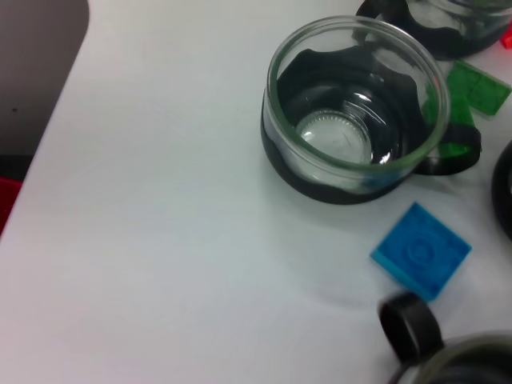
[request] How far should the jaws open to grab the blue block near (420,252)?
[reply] 0.032 metres.
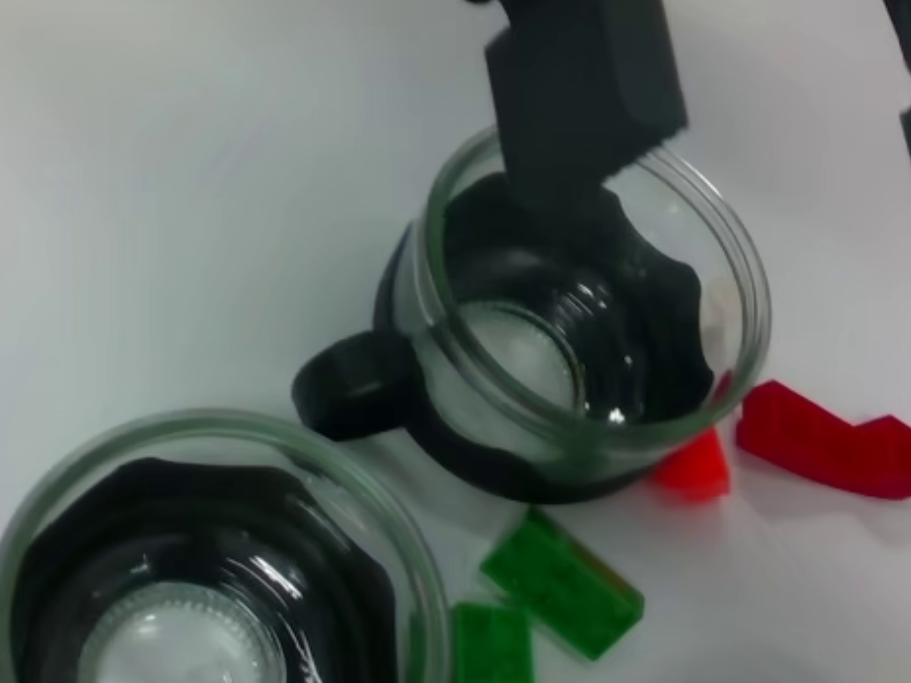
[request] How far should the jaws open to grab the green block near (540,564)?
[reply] 0.018 metres.
